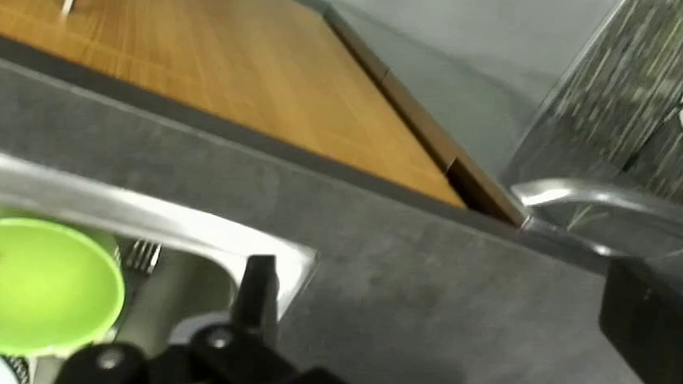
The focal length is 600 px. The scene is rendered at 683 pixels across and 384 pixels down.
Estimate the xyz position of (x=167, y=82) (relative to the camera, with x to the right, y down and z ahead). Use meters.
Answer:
(-0.135, -0.084, 0.463)

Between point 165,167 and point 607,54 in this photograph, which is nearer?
point 165,167

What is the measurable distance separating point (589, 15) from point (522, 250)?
1116mm

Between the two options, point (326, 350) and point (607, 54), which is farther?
point (607, 54)

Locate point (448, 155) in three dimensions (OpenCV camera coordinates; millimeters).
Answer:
(113, -38, 638)

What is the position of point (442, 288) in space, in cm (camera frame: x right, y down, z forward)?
(8.6, 8.2, 50.9)

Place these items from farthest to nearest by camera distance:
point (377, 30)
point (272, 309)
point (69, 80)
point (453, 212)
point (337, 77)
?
point (377, 30), point (337, 77), point (453, 212), point (69, 80), point (272, 309)

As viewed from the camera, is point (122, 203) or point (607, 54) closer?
point (122, 203)

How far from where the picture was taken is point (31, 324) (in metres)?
0.478

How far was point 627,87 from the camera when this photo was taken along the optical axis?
5.133 ft

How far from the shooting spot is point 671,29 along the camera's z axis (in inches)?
59.61

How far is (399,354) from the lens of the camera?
55.0 cm

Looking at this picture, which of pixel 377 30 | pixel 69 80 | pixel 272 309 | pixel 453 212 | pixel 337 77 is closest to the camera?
pixel 272 309

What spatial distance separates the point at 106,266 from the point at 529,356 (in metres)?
0.415

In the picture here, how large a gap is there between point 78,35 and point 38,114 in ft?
0.494

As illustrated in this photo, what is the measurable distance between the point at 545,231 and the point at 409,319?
0.151 metres

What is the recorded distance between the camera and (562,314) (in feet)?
1.890

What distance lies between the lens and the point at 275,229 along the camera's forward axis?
424mm

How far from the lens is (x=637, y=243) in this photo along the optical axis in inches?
26.41

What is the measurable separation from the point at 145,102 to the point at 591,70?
1389mm

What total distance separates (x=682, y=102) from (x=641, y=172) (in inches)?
8.79

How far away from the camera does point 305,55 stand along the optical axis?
77.5 cm

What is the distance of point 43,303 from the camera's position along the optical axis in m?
0.482
